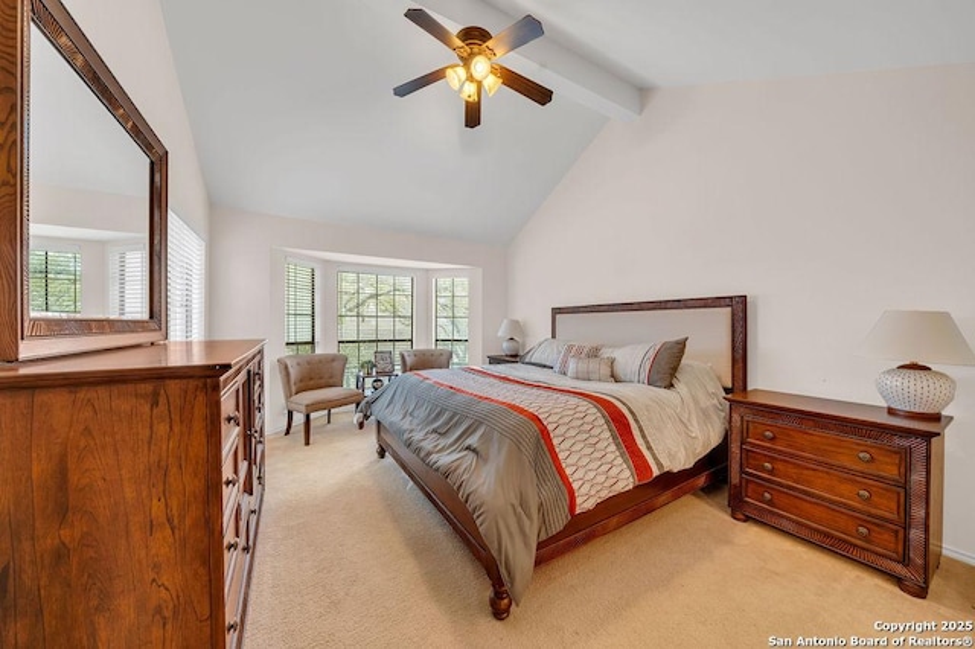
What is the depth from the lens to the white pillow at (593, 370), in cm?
309.8
